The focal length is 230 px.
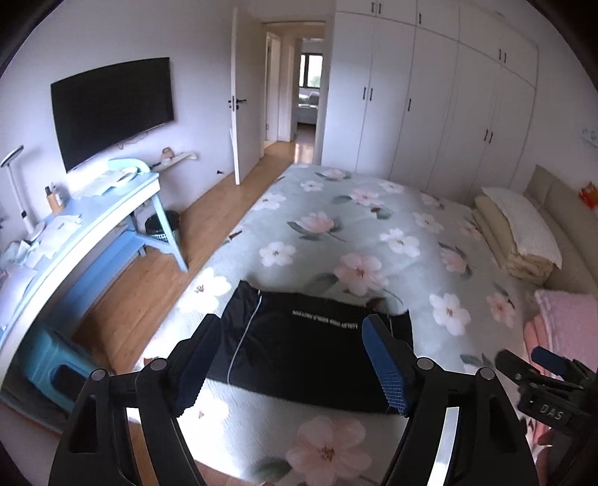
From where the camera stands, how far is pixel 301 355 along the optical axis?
0.500 metres

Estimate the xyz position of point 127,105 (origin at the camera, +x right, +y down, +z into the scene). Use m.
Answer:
(-1.069, -0.952, 0.934)

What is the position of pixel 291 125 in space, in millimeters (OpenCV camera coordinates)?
(-61, -2468, 3920)

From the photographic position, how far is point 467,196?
1.891 metres

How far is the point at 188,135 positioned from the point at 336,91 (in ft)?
4.636

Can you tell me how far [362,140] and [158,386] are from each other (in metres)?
2.323

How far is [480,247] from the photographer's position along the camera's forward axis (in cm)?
102.6

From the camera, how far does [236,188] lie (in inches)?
95.70

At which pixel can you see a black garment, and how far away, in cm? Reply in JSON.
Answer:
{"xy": [307, 347], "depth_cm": 51.2}

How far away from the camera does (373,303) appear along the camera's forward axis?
728mm

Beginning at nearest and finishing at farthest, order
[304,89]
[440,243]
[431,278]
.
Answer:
[431,278], [440,243], [304,89]

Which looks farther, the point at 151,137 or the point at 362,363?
the point at 151,137

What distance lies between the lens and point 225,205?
216.7 cm

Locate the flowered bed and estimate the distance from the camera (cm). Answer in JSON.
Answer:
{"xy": [373, 232], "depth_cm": 103.0}

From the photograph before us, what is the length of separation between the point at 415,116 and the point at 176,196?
2.342m

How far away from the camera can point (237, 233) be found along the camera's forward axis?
953mm

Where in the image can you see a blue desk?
[93,209]

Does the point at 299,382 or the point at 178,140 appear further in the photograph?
the point at 178,140

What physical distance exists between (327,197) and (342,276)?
58.2 cm

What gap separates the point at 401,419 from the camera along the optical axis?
437mm
